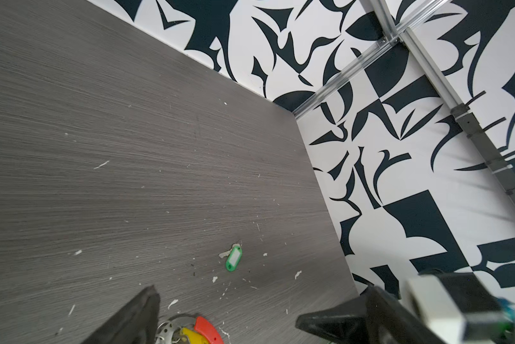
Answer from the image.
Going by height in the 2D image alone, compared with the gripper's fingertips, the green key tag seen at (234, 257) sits higher.
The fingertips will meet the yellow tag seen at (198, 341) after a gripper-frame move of 3.4 inches left, 9.6 inches down and 4.5 inches forward.
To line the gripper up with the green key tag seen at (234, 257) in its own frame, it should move 1.8 inches left and 8.7 inches down.
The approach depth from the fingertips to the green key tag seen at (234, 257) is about 9.4 inches.
